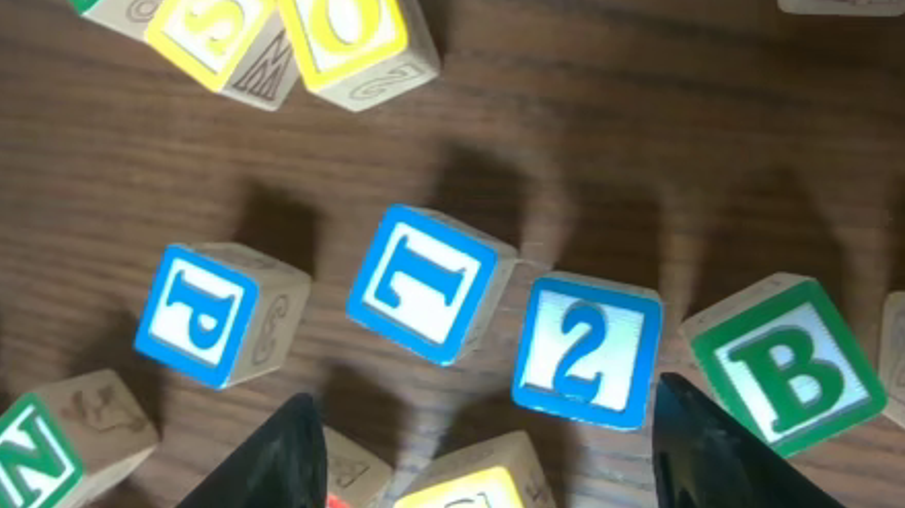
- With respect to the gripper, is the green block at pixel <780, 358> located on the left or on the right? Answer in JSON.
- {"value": "right"}
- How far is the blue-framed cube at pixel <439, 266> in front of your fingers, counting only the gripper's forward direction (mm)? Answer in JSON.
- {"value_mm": 66}
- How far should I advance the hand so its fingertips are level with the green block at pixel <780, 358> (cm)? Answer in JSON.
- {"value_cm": 4.3}
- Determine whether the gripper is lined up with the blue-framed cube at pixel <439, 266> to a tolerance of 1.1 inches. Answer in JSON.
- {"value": true}
